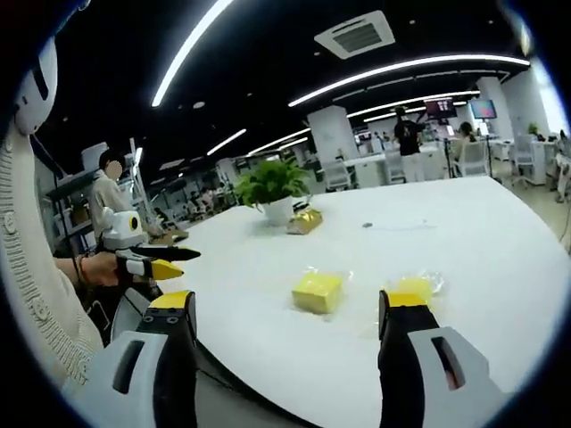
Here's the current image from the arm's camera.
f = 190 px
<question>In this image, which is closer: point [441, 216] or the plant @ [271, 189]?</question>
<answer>That would be point [441, 216].</answer>
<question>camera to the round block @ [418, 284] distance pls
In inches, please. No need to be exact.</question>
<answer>The round block @ [418, 284] sits about 10 inches away.</answer>
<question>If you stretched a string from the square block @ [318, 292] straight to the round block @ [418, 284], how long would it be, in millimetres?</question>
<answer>About 189 millimetres.</answer>
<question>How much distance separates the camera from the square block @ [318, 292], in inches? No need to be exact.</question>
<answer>About 13 inches from the camera.</answer>
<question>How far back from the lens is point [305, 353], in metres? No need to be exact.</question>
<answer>Close to 0.24 metres.</answer>
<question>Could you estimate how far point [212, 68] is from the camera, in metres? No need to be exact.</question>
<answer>That's 2.05 metres.</answer>
